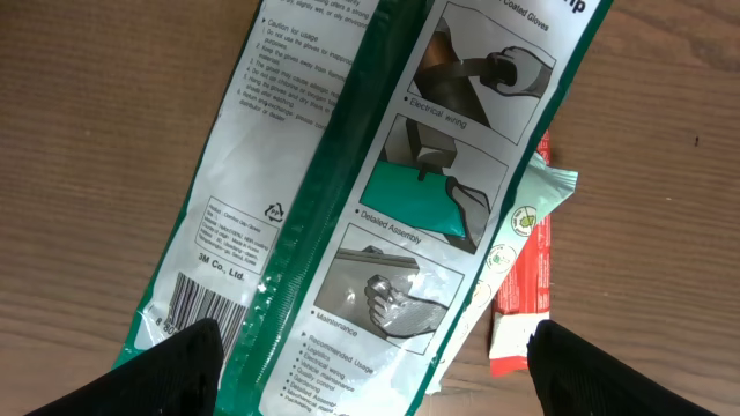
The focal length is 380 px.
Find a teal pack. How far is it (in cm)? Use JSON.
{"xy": [407, 90], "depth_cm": 14.5}
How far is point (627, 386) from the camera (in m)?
0.06
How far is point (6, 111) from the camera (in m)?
0.17
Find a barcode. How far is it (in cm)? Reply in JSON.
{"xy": [197, 304], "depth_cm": 16.5}
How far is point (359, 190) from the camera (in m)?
0.15
